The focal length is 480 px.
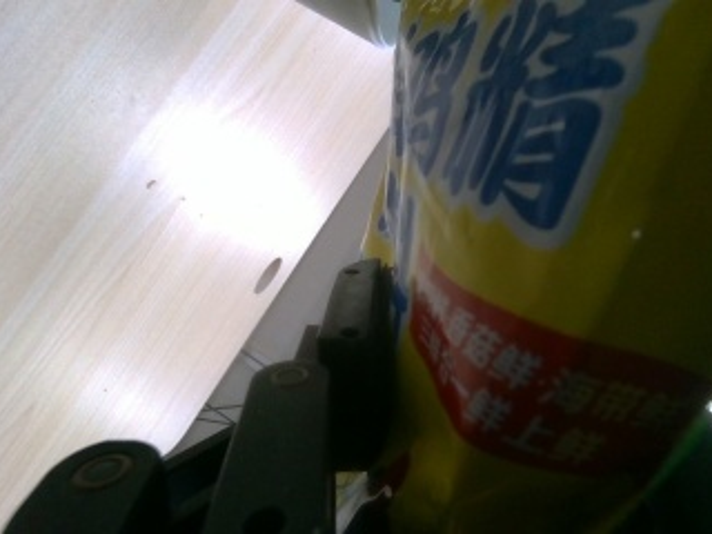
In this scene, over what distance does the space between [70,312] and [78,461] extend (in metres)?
0.232

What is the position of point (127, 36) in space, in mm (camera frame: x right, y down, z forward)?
(-88, -89, 193)

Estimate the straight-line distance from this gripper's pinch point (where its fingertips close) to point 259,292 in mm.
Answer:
489

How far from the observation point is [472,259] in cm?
5.5

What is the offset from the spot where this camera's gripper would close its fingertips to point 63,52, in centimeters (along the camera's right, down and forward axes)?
(-11.8, -8.2, 6.2)

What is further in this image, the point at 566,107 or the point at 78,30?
the point at 78,30

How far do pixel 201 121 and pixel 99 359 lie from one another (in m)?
0.167

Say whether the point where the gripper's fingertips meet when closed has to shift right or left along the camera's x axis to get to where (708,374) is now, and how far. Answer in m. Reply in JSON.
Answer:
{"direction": "right", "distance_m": 0.018}

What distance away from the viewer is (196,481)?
0.073 metres

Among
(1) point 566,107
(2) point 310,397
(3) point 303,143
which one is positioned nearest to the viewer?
(1) point 566,107

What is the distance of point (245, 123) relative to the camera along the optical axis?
0.317 m

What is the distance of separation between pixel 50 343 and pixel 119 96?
13.9cm

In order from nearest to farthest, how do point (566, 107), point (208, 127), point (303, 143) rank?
point (566, 107), point (208, 127), point (303, 143)

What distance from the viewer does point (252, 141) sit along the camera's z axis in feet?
1.112

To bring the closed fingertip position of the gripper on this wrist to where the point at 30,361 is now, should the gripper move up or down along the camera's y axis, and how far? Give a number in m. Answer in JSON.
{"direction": "down", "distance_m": 0.040}

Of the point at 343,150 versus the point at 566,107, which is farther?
the point at 343,150

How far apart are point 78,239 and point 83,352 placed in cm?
9.4

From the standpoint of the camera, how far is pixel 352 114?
1.654 ft

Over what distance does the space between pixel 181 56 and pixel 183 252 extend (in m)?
0.149

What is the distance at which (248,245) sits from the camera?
17.70 inches

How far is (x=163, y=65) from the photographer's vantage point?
0.220m

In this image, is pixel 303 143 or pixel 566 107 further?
pixel 303 143

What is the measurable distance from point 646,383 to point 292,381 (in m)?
0.048

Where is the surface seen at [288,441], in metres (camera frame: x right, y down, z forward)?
(-0.008, 0.022, 0.062)

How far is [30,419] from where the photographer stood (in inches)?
11.43

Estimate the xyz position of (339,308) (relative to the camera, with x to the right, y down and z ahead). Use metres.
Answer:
(-0.003, 0.008, 0.092)

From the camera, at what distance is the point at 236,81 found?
28.0 centimetres
